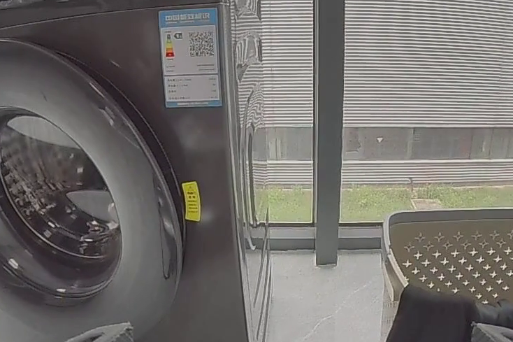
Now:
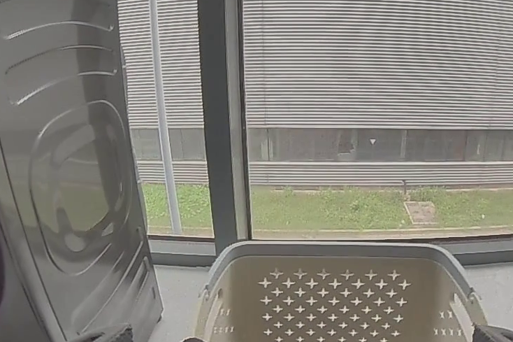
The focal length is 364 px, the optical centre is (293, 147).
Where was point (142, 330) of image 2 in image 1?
[266, 308]
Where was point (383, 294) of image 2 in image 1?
[501, 251]
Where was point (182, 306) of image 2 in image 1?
[286, 286]
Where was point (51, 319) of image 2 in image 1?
[246, 291]
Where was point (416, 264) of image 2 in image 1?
out of view
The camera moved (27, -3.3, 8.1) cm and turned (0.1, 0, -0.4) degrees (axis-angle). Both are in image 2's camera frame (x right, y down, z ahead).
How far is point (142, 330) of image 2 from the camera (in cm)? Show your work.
Same point in image 1: (266, 308)
Lens distortion: too large to triangulate
Depth: about 72.4 cm
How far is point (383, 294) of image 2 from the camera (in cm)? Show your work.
Same point in image 1: (501, 251)
Lens distortion: too large to triangulate
Depth: about 59.0 cm
